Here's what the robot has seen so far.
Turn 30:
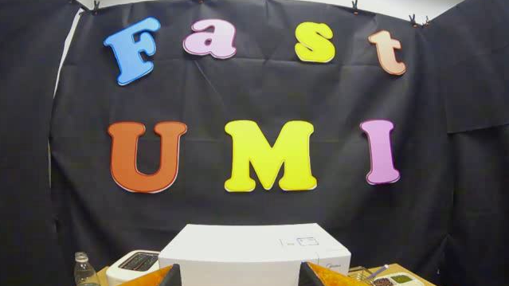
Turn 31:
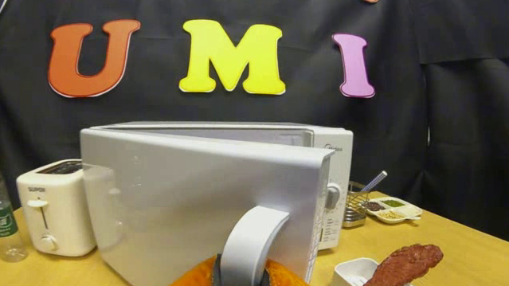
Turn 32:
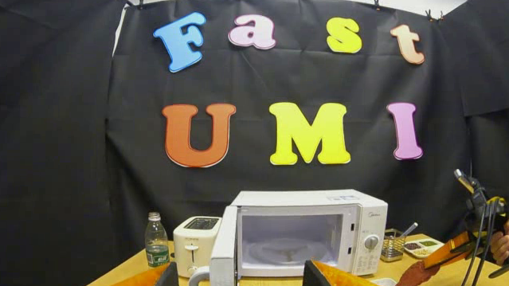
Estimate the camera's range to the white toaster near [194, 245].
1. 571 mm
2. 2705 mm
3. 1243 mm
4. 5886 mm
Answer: 1. 571 mm
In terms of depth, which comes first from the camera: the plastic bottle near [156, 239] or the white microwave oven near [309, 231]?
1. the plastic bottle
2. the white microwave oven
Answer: 1. the plastic bottle
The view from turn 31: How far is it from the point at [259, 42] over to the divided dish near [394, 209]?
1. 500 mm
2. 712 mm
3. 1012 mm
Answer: 2. 712 mm
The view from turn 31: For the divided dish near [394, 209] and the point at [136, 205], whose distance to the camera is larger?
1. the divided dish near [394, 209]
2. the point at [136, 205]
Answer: 1. the divided dish near [394, 209]
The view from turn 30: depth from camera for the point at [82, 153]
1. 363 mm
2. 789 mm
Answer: 2. 789 mm
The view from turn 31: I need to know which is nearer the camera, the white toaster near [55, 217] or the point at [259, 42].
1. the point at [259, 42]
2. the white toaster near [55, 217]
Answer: 2. the white toaster near [55, 217]
